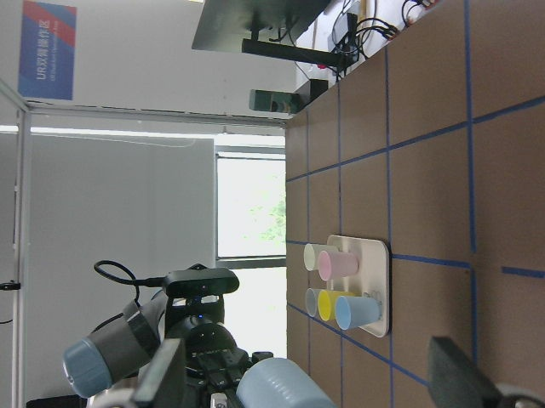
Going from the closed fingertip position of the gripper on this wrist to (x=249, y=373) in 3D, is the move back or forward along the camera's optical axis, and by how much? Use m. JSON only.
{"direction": "forward", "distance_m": 0.183}

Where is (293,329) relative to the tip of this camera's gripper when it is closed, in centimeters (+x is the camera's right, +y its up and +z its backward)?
(4.9, -42.0, -131.5)

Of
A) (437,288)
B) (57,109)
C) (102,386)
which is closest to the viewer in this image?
(102,386)

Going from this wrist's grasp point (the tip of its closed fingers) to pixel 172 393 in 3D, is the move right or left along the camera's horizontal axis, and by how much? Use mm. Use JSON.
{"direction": "left", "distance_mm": 45}

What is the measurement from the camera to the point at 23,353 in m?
1.21

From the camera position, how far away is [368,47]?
1037 millimetres

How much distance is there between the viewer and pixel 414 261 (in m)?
0.79

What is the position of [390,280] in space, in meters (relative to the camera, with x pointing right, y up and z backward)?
(0.249, -0.173, -0.868)

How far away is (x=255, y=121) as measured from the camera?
1463mm

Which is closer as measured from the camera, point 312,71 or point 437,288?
point 437,288

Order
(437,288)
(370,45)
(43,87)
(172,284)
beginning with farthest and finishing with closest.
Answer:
(43,87) → (370,45) → (437,288) → (172,284)

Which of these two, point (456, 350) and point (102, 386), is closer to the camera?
point (456, 350)

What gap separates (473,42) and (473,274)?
1.248 ft

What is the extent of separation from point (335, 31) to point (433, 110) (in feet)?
1.94

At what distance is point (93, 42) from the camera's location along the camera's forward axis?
2227 mm

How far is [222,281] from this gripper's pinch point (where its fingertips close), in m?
0.30

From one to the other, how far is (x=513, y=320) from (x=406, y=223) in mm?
285

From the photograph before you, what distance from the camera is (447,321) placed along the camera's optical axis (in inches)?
27.63

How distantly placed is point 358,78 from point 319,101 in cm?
24.5

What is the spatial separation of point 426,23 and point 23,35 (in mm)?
2232

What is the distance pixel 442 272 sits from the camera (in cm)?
71.4

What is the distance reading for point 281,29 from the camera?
3.747 ft

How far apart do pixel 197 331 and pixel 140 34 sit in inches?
90.61

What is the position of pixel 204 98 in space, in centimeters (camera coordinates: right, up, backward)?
(-44.4, 63.4, -240.8)

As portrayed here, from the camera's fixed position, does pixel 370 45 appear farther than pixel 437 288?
Yes

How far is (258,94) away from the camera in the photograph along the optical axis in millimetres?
1372

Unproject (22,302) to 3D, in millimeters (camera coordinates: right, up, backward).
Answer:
(-785, -311, -1206)
